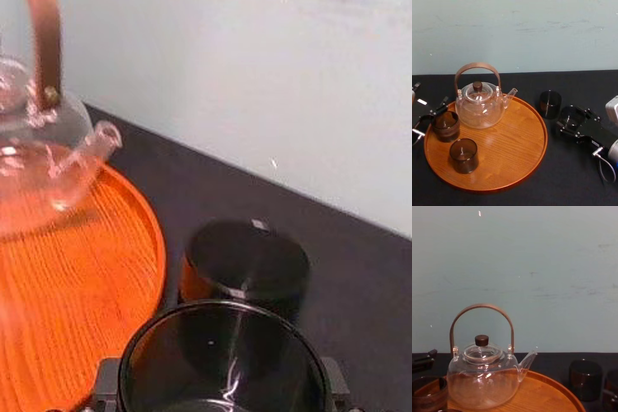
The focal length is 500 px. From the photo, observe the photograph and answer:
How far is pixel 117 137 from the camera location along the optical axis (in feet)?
0.99

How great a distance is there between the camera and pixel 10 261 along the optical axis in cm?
31.6

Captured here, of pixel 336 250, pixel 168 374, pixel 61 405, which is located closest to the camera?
pixel 168 374

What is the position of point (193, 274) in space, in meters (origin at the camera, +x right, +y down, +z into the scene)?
(-0.006, 0.034, 0.248)

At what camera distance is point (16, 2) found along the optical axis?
0.60 meters

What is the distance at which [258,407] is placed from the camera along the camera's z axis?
0.19 meters

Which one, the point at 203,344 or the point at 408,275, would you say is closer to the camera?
the point at 203,344

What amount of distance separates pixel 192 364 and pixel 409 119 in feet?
0.95

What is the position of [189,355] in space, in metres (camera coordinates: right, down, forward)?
(-0.006, 0.058, 0.192)

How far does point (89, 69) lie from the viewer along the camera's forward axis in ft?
1.87

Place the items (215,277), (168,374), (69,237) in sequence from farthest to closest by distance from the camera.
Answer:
(69,237), (215,277), (168,374)

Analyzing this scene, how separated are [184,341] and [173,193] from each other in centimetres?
25.1

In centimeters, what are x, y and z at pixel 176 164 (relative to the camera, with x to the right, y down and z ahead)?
(-2.8, -4.0, 48.2)

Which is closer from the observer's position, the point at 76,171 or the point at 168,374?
the point at 168,374

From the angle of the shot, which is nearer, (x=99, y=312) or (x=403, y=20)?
(x=99, y=312)

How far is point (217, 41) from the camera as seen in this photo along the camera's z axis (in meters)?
0.46

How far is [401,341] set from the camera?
30.6 centimetres

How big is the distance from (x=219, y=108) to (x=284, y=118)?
68mm

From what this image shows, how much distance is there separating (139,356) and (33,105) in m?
0.19

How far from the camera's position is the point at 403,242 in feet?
1.35

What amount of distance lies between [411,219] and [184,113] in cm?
24.1

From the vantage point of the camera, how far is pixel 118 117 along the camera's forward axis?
569 millimetres

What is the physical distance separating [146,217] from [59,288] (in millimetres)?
88
